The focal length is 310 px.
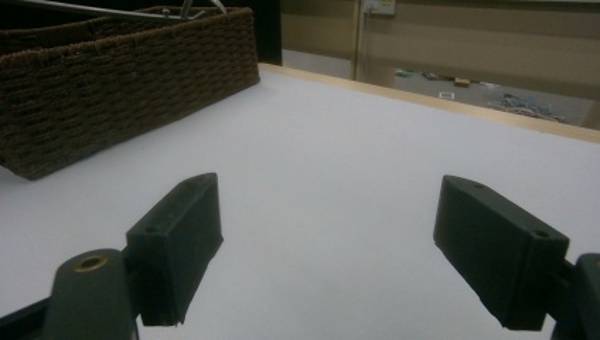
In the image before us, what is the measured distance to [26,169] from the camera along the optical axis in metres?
0.325

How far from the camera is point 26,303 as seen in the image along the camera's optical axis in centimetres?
20.9

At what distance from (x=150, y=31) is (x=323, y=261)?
34.7 cm

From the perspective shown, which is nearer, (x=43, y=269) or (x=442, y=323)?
(x=442, y=323)

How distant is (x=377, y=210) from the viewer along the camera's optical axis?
0.886 ft

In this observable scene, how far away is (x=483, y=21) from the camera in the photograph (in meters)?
1.350

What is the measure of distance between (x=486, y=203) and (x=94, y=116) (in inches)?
16.00

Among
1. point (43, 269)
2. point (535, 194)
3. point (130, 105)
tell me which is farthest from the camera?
point (130, 105)

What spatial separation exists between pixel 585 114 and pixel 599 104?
17.7 centimetres

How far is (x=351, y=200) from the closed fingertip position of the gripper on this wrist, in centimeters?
17.5

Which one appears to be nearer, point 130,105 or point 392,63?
point 130,105

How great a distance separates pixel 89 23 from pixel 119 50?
0.262m

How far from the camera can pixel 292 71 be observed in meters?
0.622

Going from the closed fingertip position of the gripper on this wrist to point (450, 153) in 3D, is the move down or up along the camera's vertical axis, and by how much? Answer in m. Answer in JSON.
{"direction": "up", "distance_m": 0.028}

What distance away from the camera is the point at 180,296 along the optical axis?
0.240ft

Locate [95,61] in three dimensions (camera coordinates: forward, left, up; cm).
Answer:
(34.2, 22.8, 12.3)

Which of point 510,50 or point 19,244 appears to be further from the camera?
point 510,50

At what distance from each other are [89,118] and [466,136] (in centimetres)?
44.7

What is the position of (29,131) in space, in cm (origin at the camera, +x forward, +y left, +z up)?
(31.7, 28.1, 4.2)

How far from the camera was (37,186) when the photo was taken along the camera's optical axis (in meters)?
0.321

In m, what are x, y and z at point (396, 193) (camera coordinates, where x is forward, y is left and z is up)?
(0.288, -0.092, -0.021)

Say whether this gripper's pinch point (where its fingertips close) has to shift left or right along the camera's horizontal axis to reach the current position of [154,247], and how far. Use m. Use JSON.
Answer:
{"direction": "left", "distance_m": 0.041}

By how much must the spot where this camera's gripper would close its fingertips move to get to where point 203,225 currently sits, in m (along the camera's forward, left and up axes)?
(-0.025, 0.036, -0.007)

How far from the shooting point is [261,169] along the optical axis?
330mm

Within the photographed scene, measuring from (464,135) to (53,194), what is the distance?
1.513ft

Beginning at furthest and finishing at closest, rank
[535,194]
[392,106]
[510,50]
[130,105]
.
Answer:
1. [510,50]
2. [392,106]
3. [130,105]
4. [535,194]

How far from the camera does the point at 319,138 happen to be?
1.251ft
